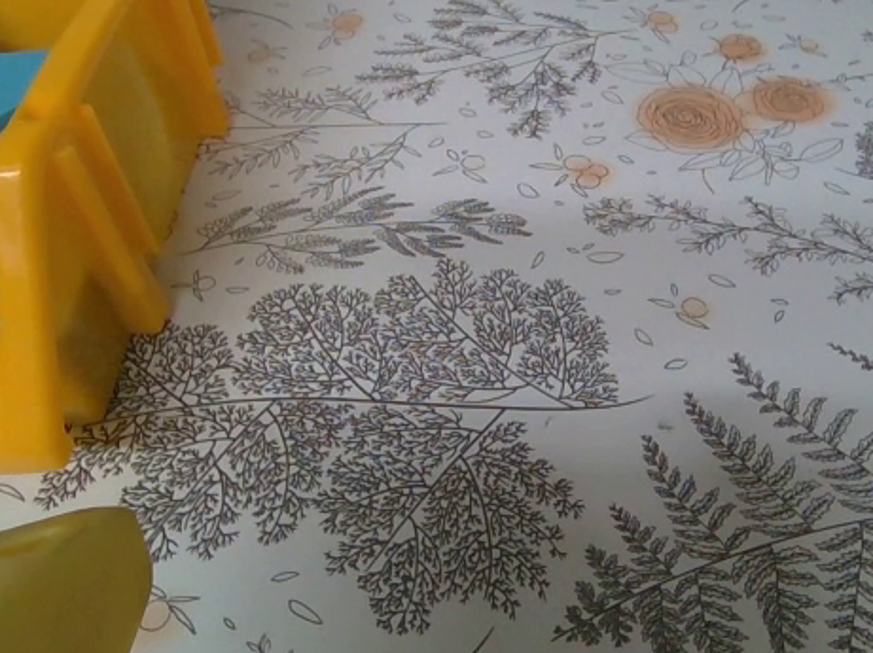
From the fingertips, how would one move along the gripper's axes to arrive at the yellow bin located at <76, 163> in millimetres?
95 to the left, 22 up, 86 forward

